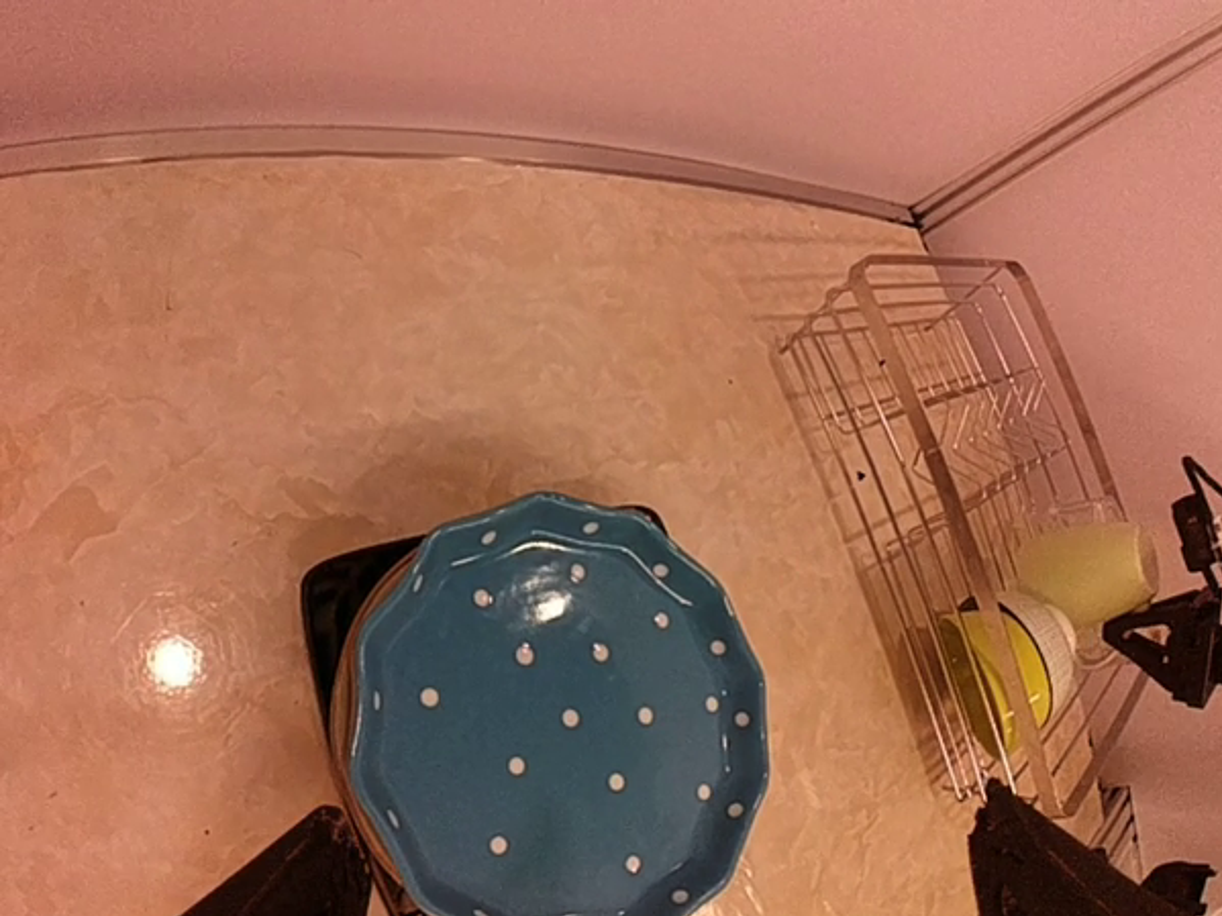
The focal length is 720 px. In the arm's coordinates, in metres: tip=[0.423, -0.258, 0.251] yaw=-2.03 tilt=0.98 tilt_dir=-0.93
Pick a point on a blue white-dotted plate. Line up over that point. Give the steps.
Blue white-dotted plate: at (559, 753)
Spot straight below the gripper: (387, 790)
Offset right in the image ≈ 0.074 m
Offset up in the image ≈ 0.017 m
Image right, in the arm's axes = (cos(yaw), sin(yaw)) = (cos(-2.03), sin(-2.03)) = (-0.443, -0.896)
Image up, in the arm's axes = (-sin(yaw), cos(yaw)) = (0.896, -0.443)
Move = offset right × image right + offset up × image up = 0.074 × (-0.443, -0.896) + 0.017 × (0.896, -0.443) = (-0.018, -0.074) m
Goal = tip + move = (0.423, -0.258) + (-0.018, -0.074) = (0.405, -0.332) m
Distance to move = √((-0.018)² + (-0.074)²) = 0.076 m
Lined up already (within 0.02 m)? 0.076 ≥ 0.02, so no
